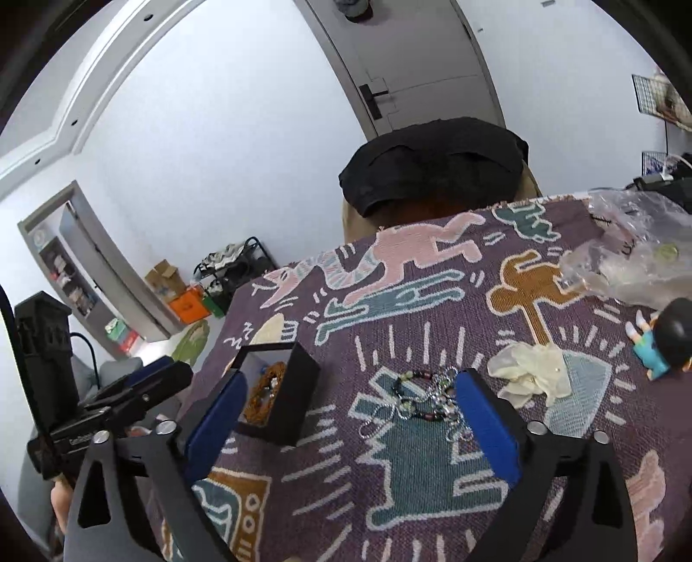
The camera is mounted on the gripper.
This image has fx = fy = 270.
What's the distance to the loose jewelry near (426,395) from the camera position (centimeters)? It's roughly 25.7cm from the lens.
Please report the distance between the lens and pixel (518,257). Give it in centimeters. About 33.6cm from the camera.
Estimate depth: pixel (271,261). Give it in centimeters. Roughly 201.6cm from the viewpoint.
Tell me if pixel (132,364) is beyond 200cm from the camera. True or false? false
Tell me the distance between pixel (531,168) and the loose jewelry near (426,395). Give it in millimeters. roughly 1557mm
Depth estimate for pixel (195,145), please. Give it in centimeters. The depth is 144.4cm.
